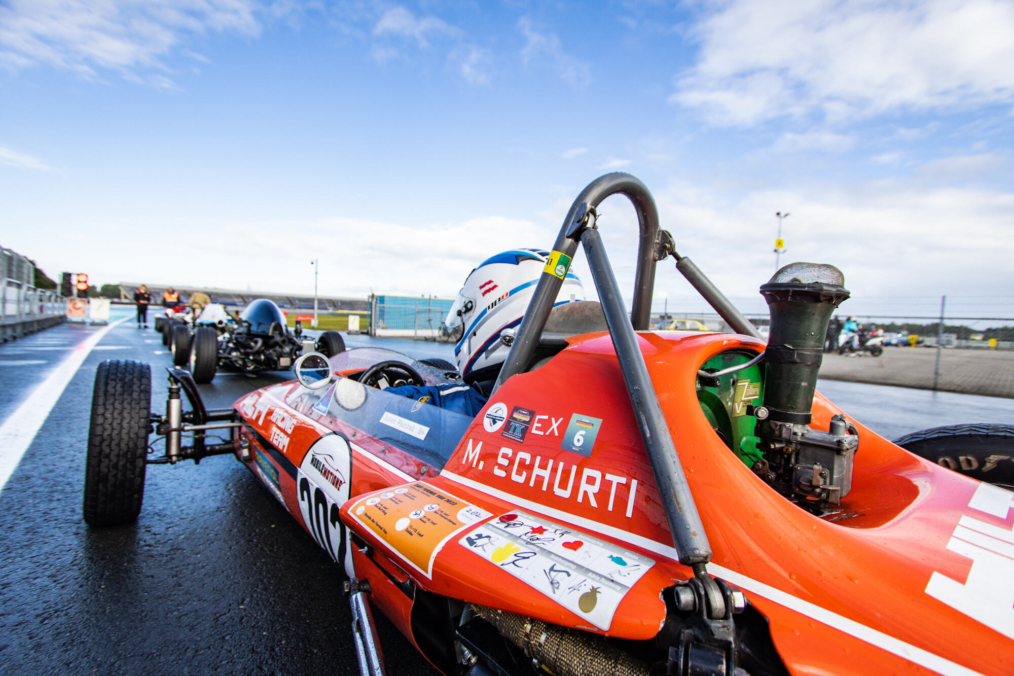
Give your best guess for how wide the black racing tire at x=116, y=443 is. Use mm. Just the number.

189

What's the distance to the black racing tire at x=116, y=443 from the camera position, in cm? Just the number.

178.4

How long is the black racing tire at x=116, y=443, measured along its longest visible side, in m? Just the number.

0.528

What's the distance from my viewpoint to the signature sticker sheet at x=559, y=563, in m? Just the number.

0.987

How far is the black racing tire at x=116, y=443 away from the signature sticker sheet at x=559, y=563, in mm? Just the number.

1543

